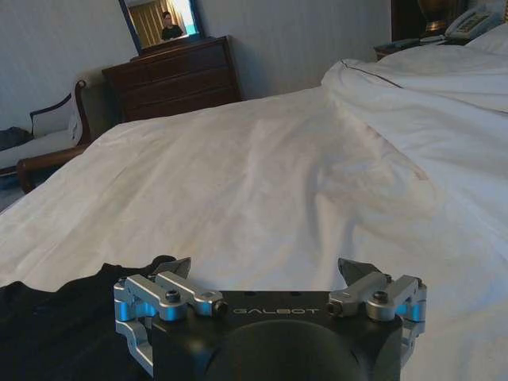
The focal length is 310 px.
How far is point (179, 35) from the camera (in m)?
3.028
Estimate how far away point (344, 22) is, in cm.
298.6
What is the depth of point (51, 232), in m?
0.680
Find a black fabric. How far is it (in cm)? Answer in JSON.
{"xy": [59, 335], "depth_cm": 41.4}
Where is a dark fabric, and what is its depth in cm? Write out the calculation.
Position in the image: (173, 32)
Edges: (162, 35), (181, 29)
Size in the image = sqrt((181 - 162)^2 + (35 - 29)^2) = 20 px
Actual size ≈ 19.7 cm
Distance from the camera = focal length * actual size / size in the image = 310 * 19.7 / 20 = 305.4 cm
